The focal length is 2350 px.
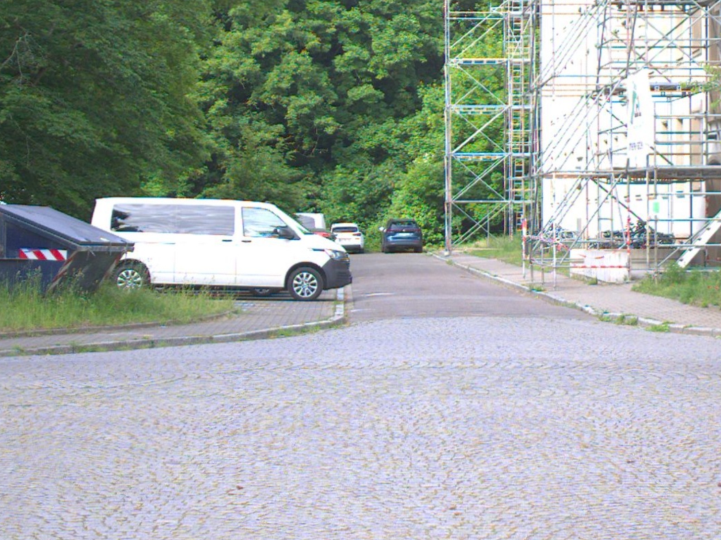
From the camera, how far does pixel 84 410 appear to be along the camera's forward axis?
17.9m

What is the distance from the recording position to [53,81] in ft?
211

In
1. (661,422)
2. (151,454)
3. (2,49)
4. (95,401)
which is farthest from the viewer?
(2,49)

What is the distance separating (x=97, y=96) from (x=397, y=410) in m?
47.2

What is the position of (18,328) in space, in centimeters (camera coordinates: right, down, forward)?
(-436, 75, 3020)

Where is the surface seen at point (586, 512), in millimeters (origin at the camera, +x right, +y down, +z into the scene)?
(1147, 1226, 11911)

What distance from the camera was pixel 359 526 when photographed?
37.5ft

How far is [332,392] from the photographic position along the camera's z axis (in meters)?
19.7

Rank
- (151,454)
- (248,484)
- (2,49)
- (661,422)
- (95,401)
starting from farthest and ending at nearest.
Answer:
1. (2,49)
2. (95,401)
3. (661,422)
4. (151,454)
5. (248,484)

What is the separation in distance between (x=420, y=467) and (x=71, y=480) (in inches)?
81.2

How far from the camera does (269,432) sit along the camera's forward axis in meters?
16.2

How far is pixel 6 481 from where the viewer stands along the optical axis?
13.4 metres

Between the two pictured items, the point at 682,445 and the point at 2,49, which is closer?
the point at 682,445

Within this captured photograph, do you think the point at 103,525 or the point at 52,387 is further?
the point at 52,387

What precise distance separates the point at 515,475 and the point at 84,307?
18769 millimetres

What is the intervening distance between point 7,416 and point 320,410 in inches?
91.6

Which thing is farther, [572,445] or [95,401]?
[95,401]

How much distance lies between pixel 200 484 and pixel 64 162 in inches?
1984

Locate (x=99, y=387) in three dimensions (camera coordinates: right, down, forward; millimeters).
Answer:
(-2249, 1008, 20350)

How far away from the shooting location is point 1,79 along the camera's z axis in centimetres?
6172

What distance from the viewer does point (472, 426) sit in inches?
654

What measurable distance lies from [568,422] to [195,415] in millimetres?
2766

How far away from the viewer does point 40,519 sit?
1164 centimetres
